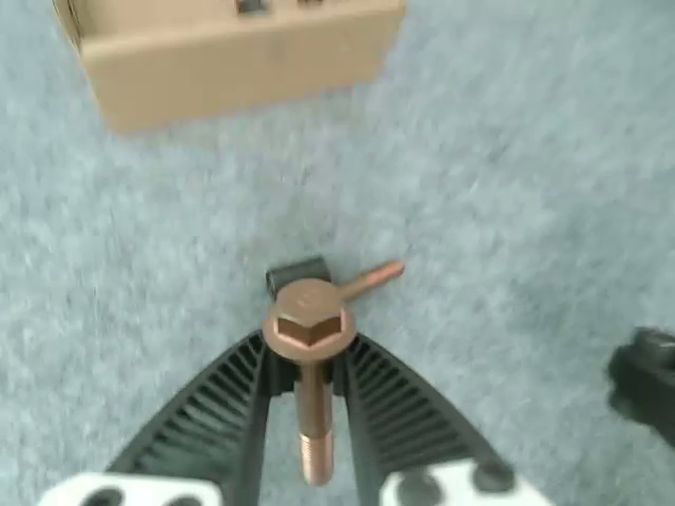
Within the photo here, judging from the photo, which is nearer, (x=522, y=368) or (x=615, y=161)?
(x=522, y=368)

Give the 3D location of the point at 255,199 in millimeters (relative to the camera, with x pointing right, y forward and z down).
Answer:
(-51, 299, -33)

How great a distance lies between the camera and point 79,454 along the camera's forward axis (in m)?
0.228

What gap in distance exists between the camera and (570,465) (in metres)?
0.274

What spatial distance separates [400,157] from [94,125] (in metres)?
0.198

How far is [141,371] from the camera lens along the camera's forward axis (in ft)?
0.812

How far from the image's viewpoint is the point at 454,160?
34.1 cm

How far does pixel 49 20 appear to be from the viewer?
1.043ft

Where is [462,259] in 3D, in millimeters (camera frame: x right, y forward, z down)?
(83, 312, 5)

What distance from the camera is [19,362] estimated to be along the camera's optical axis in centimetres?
23.8

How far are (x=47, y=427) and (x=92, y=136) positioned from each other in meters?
0.168

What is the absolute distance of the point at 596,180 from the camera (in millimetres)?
360

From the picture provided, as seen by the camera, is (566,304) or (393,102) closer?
(566,304)

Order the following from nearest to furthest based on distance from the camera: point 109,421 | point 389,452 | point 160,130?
point 389,452 → point 109,421 → point 160,130

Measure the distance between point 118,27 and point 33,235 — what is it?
6.16 inches

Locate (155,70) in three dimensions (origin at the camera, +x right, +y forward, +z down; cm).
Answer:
(-10.0, 26.5, -10.1)

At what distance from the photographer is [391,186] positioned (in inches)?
12.70

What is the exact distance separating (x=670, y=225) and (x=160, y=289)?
36.5cm

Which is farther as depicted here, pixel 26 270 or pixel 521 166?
pixel 521 166

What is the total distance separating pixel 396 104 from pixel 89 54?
0.658 feet

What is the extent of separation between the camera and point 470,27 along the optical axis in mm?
394

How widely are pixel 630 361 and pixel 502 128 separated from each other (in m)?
0.227

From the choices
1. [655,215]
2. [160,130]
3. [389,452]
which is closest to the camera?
[389,452]
